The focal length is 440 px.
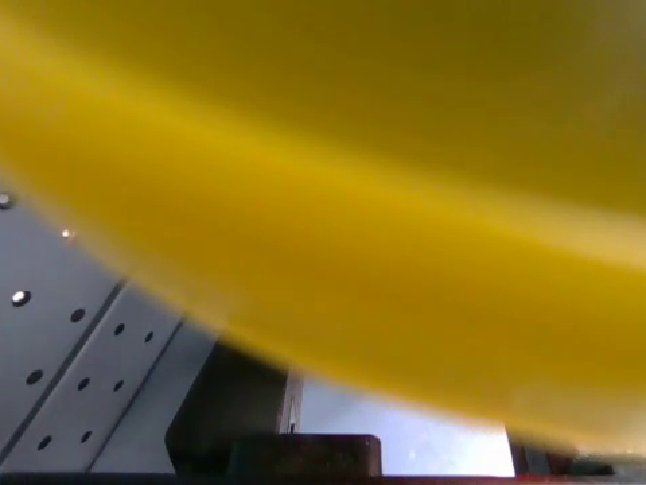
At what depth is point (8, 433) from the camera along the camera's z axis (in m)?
0.172

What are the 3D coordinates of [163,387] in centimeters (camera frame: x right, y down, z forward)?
(-8.0, 7.3, 23.0)

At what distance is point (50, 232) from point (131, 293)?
0.171 ft

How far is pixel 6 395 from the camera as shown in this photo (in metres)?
0.165

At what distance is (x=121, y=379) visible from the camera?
21.7 cm

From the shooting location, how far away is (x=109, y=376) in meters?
0.209

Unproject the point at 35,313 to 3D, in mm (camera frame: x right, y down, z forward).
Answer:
(-100, 25, 163)

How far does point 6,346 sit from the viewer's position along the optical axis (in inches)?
6.21

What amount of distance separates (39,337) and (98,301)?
2.5 centimetres

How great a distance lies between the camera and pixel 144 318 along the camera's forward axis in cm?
21.7

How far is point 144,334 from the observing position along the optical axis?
0.724 feet

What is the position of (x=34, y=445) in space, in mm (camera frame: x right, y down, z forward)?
(-114, 81, 185)

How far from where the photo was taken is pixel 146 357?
0.226 metres

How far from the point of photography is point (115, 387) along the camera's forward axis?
0.703ft
